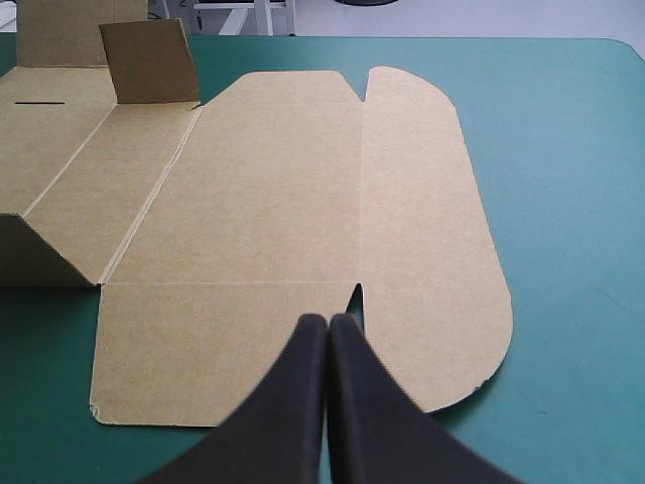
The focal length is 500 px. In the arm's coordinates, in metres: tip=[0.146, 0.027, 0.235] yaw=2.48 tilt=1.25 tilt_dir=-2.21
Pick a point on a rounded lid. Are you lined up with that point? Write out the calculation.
Rounded lid: pixel (303, 202)
Spot straight below the gripper: below the picture
Offset right in the picture ≈ -0.026 m
Offset up in the picture ≈ 0.263 m
Picture right, in the arm's axes = (cos(yaw), sin(yaw)) = (cos(2.48), sin(2.48)) = (-0.789, 0.614)
Picture up, in the arm's axes = (-sin(yaw), cos(yaw)) = (-0.614, -0.789)
Move = offset right * picture right + offset up * picture up = -0.026 * (-0.789, 0.614) + 0.263 * (-0.614, -0.789) = (-0.141, -0.223) m
Target = tip + move = (0.146, 0.027) + (-0.141, -0.223) = (0.005, -0.196) m
Distance to move = sqrt((-0.141)^2 + (-0.223)^2) = 0.264 m
Lined up (within 0.02 m)? 0.264 >= 0.02, so no
